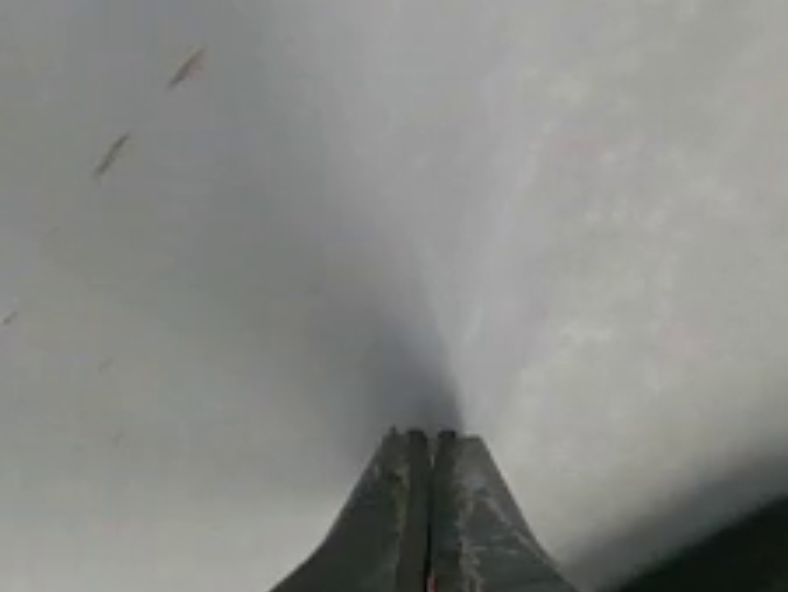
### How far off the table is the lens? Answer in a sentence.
It's 12.6 cm up.

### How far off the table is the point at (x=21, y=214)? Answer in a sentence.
It's 0.0 cm up.

